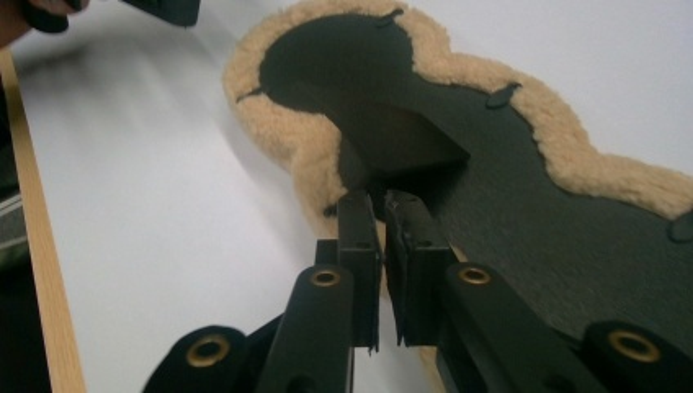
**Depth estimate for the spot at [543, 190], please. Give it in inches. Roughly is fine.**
The spot at [543, 190] sits about 6 inches away.

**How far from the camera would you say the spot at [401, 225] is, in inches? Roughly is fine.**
Roughly 3 inches.

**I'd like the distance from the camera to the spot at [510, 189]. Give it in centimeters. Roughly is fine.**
Close to 15 centimeters.

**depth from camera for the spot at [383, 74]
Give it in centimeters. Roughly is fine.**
The depth is 19 centimeters.

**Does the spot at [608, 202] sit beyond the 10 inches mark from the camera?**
No.

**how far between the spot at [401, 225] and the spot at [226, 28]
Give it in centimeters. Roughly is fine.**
It's about 26 centimeters.

